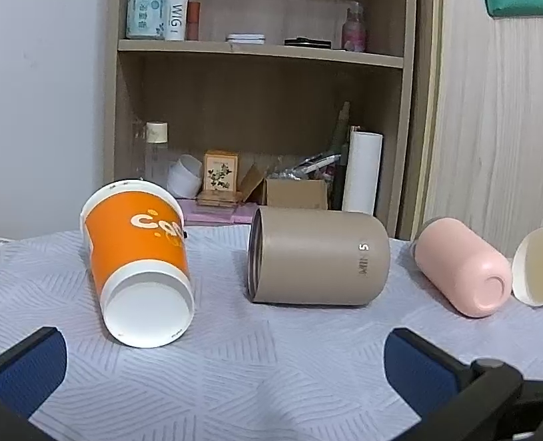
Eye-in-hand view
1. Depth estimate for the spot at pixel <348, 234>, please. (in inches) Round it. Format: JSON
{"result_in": 15}
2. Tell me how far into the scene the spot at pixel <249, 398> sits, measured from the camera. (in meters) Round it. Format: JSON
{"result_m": 0.27}
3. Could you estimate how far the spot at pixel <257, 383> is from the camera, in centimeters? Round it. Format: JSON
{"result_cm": 29}
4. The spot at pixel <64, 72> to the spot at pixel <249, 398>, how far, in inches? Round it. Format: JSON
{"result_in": 40}
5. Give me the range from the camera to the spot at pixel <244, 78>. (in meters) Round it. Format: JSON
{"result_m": 1.02}
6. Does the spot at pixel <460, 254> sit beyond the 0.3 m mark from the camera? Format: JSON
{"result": true}
